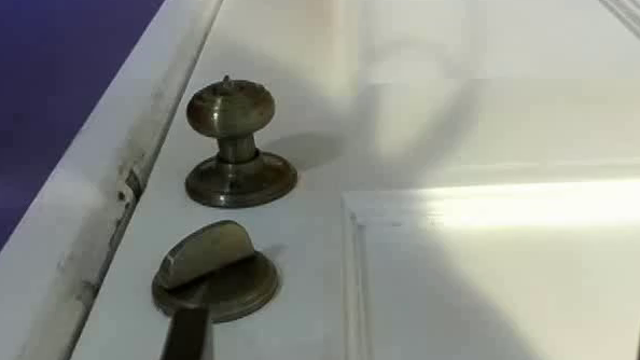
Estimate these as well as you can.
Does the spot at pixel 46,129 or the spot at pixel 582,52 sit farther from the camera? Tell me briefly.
Looks like the spot at pixel 582,52.
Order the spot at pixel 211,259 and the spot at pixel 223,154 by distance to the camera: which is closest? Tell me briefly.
The spot at pixel 211,259 is nearer the lens.
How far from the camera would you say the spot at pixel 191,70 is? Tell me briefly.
That's 0.701 m.
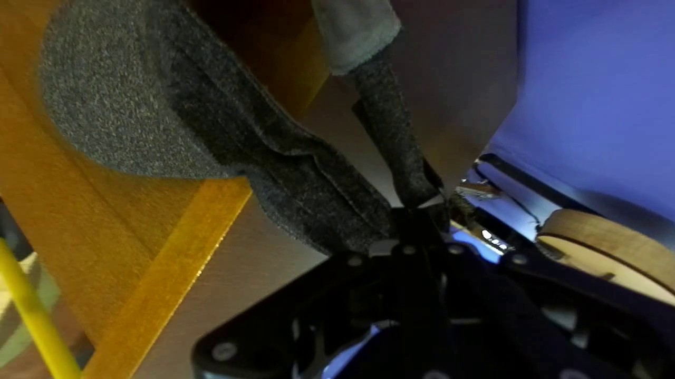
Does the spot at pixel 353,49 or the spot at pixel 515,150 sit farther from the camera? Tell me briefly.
Looks like the spot at pixel 515,150.
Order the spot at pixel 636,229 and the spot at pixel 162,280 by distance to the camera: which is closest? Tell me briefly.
The spot at pixel 162,280 is nearer the lens.
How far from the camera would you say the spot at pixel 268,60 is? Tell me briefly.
That's 0.213 m.
